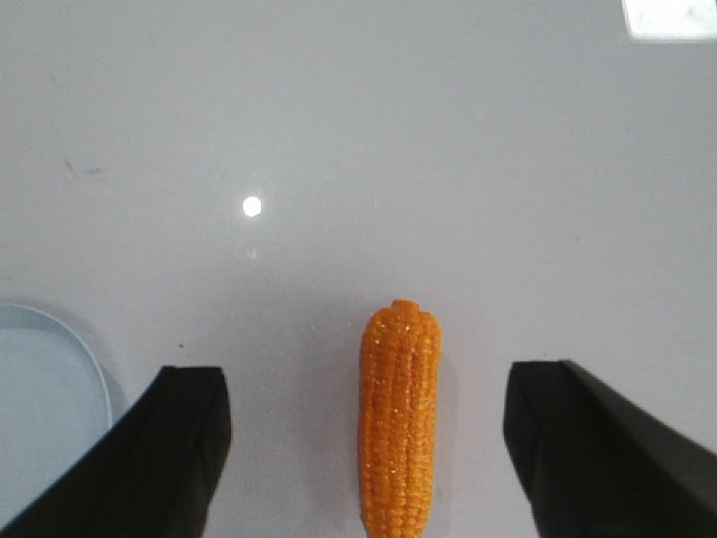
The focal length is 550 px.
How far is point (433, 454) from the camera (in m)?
0.298
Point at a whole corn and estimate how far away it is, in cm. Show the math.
Location: (401, 335)
Opposite edges: (360, 417), (434, 421)
Size in the image = sqrt((434 - 360)^2 + (421 - 417)^2) = 74 px
Actual size ≈ 4.0 cm
Depth = focal length * actual size / size in the image = 550 * 4.0 / 74 = 29.7 cm
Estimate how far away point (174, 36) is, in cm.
46.7
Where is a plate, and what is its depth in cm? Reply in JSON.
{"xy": [56, 411], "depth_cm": 34.4}
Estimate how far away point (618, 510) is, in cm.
7.6
